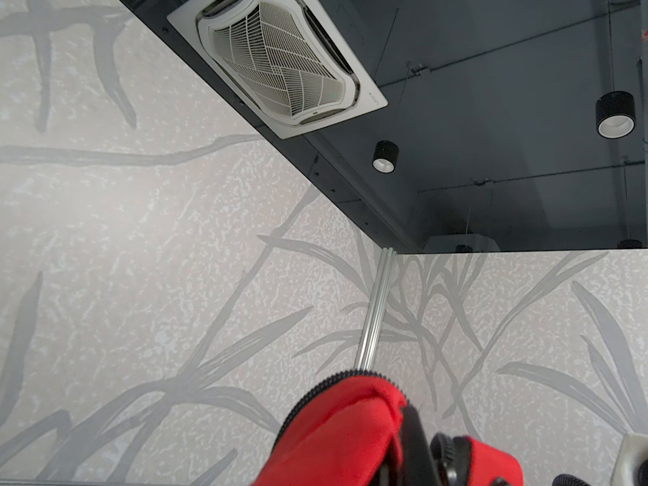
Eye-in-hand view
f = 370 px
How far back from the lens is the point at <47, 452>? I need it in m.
0.527 m
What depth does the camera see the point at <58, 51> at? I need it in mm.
527 mm
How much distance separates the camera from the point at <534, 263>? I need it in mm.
769 mm
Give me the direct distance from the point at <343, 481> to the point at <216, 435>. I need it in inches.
27.0 in
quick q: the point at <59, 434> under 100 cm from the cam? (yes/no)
Yes
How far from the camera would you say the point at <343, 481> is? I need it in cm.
7.1 cm
